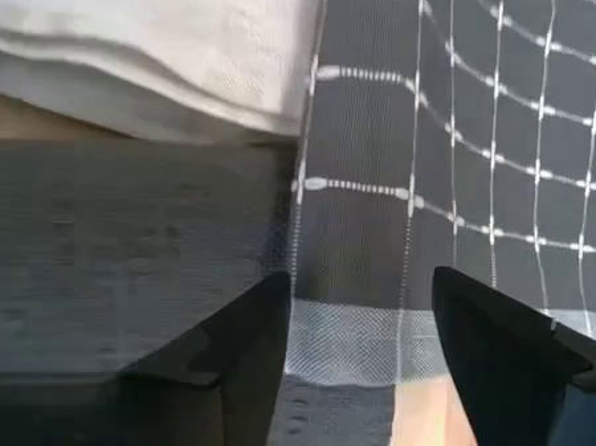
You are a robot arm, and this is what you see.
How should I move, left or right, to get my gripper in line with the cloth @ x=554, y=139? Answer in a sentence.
The answer is right.
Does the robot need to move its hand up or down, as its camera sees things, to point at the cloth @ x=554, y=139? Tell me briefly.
Looks like up.
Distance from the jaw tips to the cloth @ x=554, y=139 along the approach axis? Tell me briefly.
About 10.0 centimetres, forward only.
